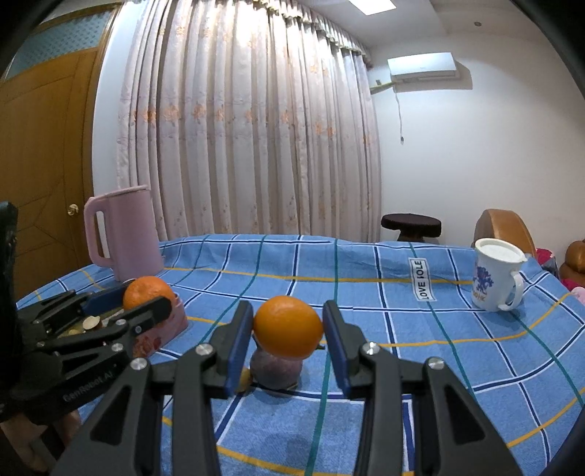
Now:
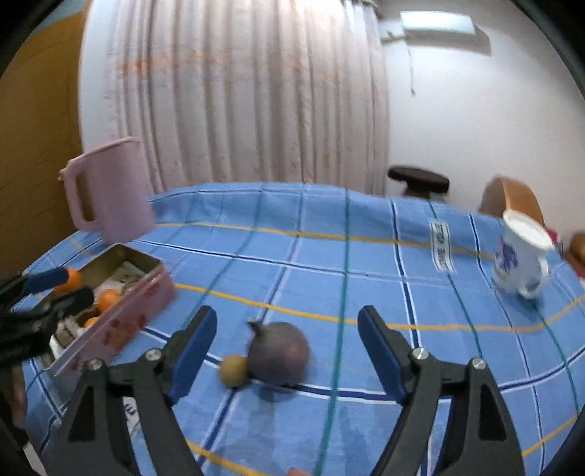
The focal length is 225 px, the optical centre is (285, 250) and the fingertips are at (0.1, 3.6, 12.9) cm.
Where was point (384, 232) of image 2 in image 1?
[369, 272]
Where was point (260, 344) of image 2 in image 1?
[262, 354]
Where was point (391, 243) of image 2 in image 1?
[375, 282]
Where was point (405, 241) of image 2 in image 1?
[388, 278]
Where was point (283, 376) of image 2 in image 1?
[281, 380]
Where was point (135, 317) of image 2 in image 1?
[152, 339]
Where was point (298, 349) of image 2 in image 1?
[292, 363]
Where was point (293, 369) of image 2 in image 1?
[288, 374]
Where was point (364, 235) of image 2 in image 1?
[351, 276]
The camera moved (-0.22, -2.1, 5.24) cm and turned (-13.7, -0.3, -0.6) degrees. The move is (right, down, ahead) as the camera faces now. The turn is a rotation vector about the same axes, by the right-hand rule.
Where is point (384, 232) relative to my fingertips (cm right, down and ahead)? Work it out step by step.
Same point in image 1: (369, 272)
Lens distortion: too large to triangulate
Depth: about 32.0 cm
Right of the camera: about 15.2 cm
Down from the camera: about -2.8 cm
From the fingertips = (right, down, depth) - fingertips = (15.2, -2.8, 32.0) - (0.1, 3.6, 12.9) = (15.1, -6.4, 19.1) cm
Between the fingers? no
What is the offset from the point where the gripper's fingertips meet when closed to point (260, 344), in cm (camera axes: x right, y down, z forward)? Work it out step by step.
Same point in image 1: (262, 354)
Lens distortion: small
Without the rotation = (262, 354) rotated by (13.7, 0.3, 0.6) degrees = (264, 294)
Disparity in y = 294 - 344 = -50 px
Pixels from centre = 294 - 250 = 44 px
Depth = (focal length * move down - pixels from centre * move ahead) / disparity = (225 * (-2.1) - 44 * 5.24) / (-50) = (-472.5 - 230.56) / (-50) = -703.06 / (-50) = 14.1 cm
Right of the camera: about -1.7 cm
Down from the camera: about 6.3 cm
From the fingertips = (right, down, depth) - fingertips = (-1.7, 6.3, 14.1) - (0.1, 3.6, 12.9) = (-1.8, 2.7, 1.2) cm
Between the fingers? no
